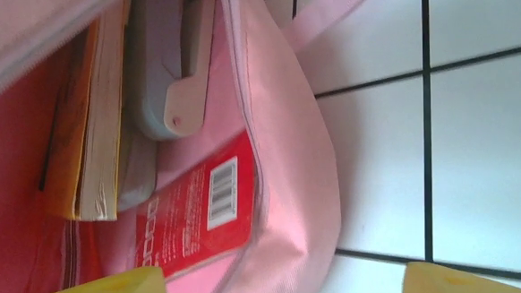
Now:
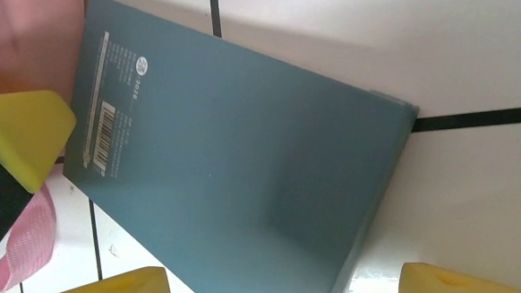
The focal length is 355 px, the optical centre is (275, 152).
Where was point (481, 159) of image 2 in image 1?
out of view
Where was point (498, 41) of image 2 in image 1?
out of view
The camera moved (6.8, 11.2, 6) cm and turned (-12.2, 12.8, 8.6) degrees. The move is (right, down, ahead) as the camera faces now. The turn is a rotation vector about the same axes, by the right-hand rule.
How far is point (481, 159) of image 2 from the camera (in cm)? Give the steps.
In image 1: out of view, so can't triangulate
Estimated depth ≈ 9.1 cm
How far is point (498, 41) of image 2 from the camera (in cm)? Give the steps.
In image 1: out of view, so can't triangulate
Estimated depth ≈ 8.7 cm
